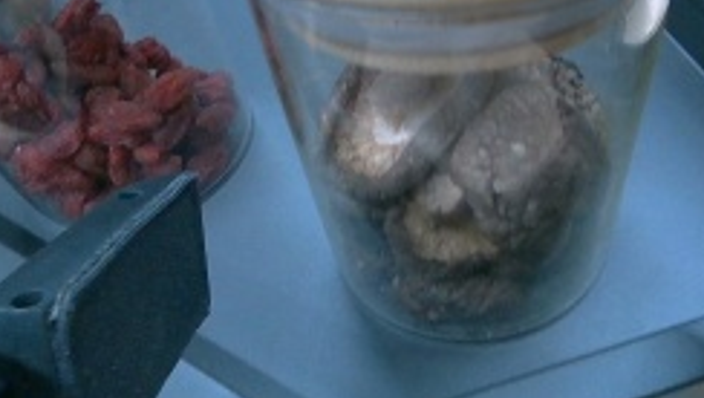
- Q: distance between the spot at pixel column 402, row 4 and the spot at pixel column 59, row 186, in centimeters?
= 11.7
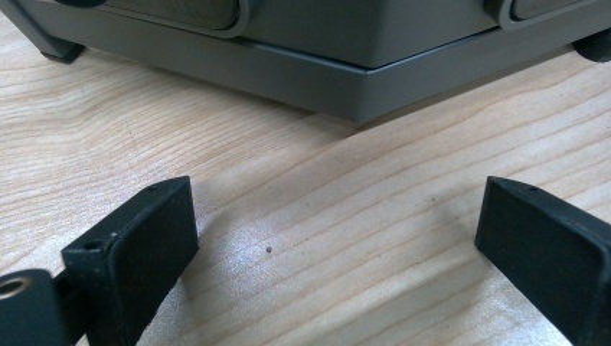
- Q: distance between the spot at pixel column 146, row 113 and the spot at pixel column 18, row 71, in centimeters?
= 6.8
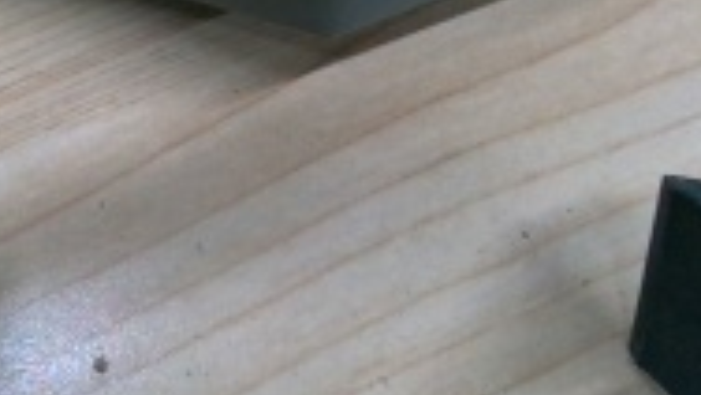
- Q: distance between the spot at pixel column 449, row 288 and the spot at pixel column 628, row 393, in centimeters?
= 3.3
